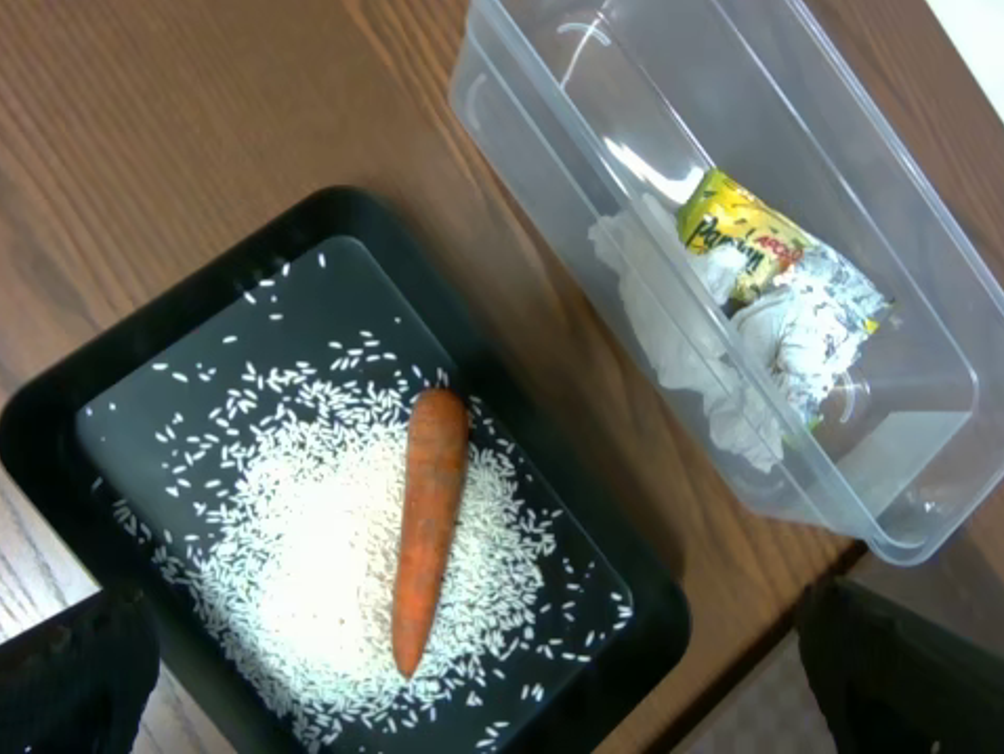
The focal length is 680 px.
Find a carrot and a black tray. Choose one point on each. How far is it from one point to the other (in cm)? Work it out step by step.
Carrot: pixel (437, 427), depth ~ 31.1 cm
Black tray: pixel (74, 442), depth ~ 29.7 cm
Gap across the image ~ 15.9 cm
Depth gap = 31.1 - 29.7 = 1.4 cm
Total distance = sqrt(gap across the image**2 + depth gap**2) = sqrt(15.9**2 + 1.4**2) = 16.0 cm
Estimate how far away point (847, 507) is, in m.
0.285
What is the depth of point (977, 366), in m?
0.335
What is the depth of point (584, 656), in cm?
34.4
